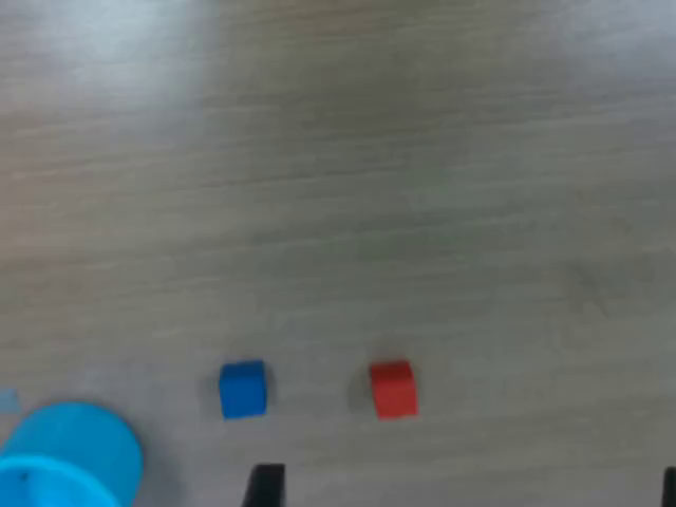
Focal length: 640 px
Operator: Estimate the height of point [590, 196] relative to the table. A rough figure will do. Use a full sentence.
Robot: Relative to the table, the height of point [590, 196] is 0mm.
